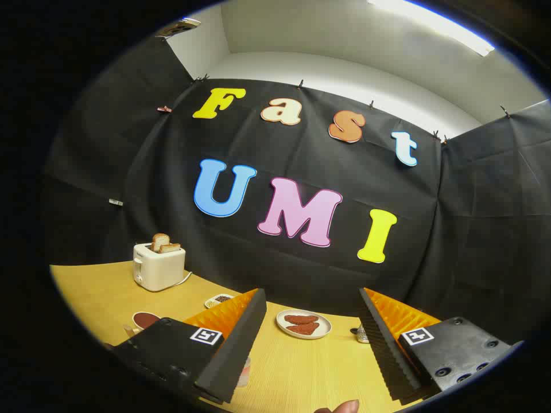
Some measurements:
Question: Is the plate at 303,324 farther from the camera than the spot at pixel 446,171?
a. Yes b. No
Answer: b

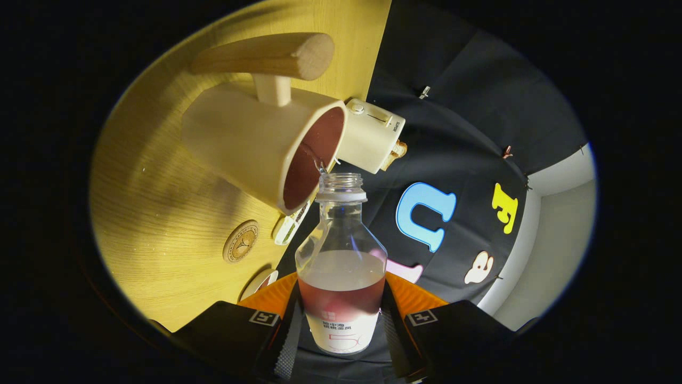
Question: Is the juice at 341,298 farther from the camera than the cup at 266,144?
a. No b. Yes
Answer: b

